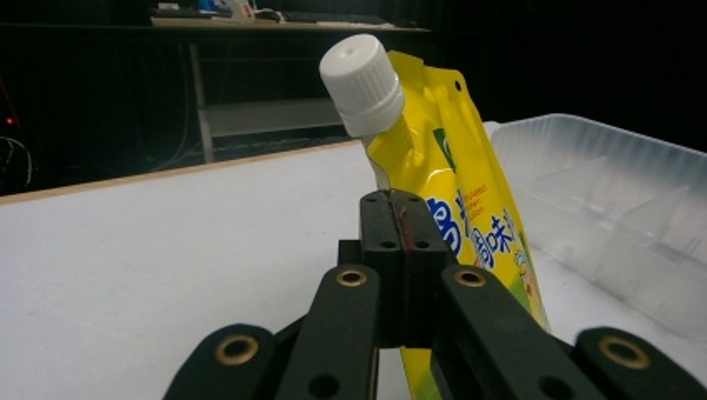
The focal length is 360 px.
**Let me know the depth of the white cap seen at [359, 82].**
Estimated at 11.5 cm.

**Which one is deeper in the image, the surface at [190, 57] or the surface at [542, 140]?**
I think the surface at [190, 57].

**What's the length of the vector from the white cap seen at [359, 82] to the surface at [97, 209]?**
Best guess: 36.5 cm.

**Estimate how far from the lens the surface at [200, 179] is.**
I'd say 42.8 cm.

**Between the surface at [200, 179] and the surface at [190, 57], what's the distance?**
Just about 123.3 cm.

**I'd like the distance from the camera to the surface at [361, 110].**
It's roughly 12.4 cm from the lens.

